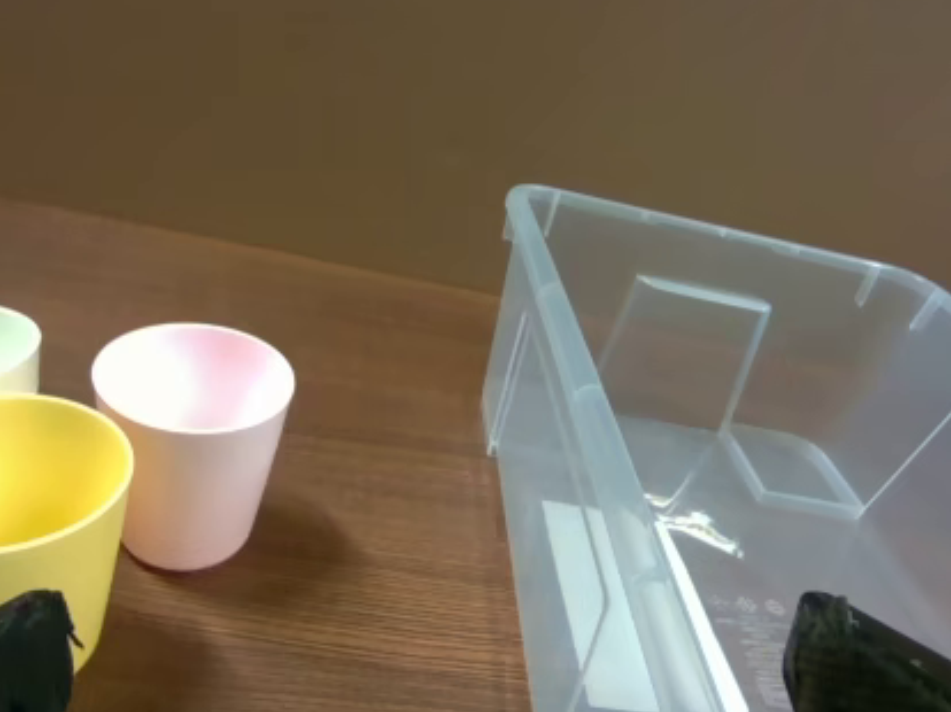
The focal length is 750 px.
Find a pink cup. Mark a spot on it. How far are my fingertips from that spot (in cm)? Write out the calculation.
Where the fingertips would meet: at (426, 628), depth: about 9.5 cm
Pink cup: at (194, 382), depth: about 33.0 cm
Ahead = object depth - fingertip depth = 33.0 - 9.5 = 23.5 cm
Right of the fingertips: about -10.5 cm
Down from the fingertips: about -2.6 cm
Distance = sqrt(ahead^2 + right^2 + down^2) = sqrt(23.5^2 + (-10.5)^2 + (-2.6)^2) = 25.9 cm
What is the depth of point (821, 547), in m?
0.422
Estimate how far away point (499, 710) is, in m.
0.288
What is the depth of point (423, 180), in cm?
57.2
